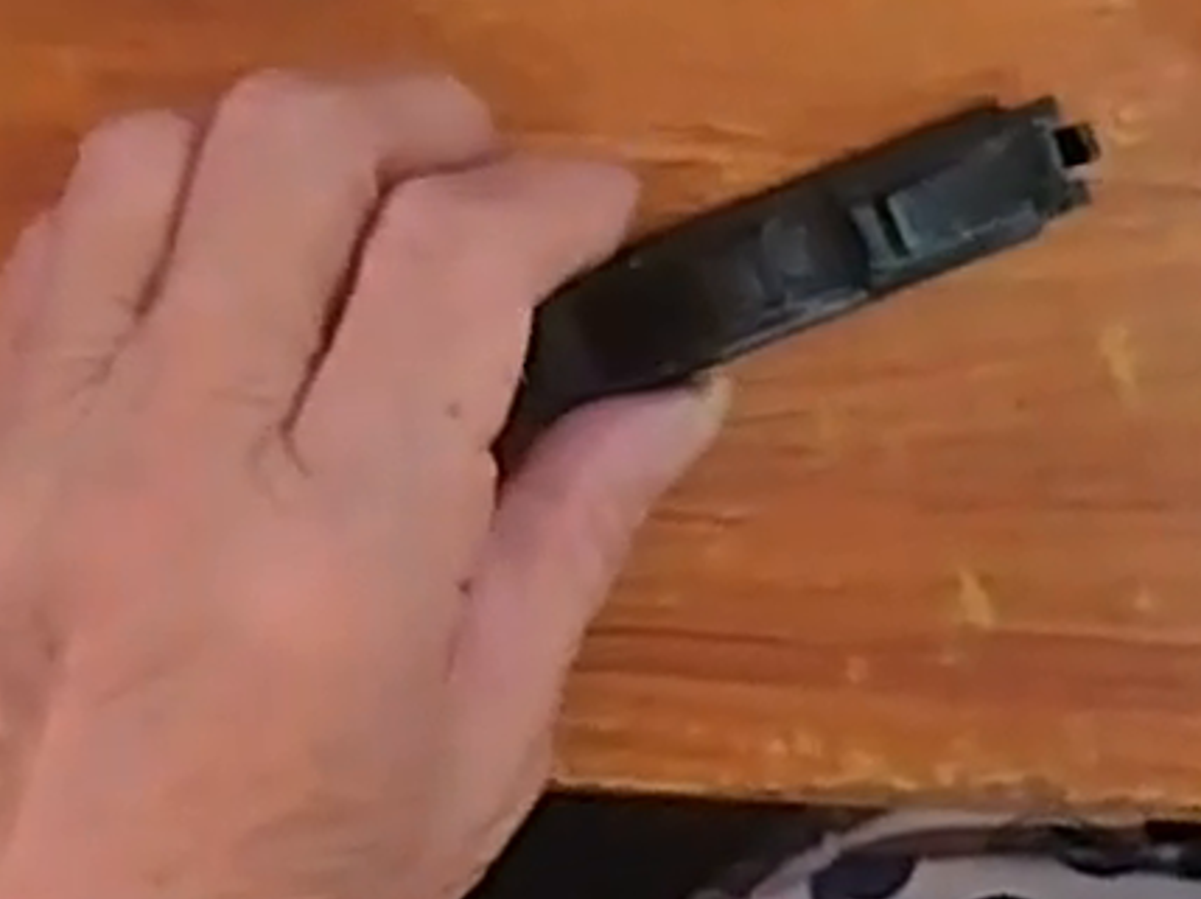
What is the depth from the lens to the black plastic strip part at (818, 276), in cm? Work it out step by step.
Edges: (512, 403), (1097, 141)
True span across the view: about 8.6 cm
Apparent span = sqrt((1097 - 512)^2 + (403 - 141)^2) = 641 px
Focal length: about 2080 px
Depth = focal length * true span / apparent span = 2080 * 8.6 / 641 = 27.9 cm
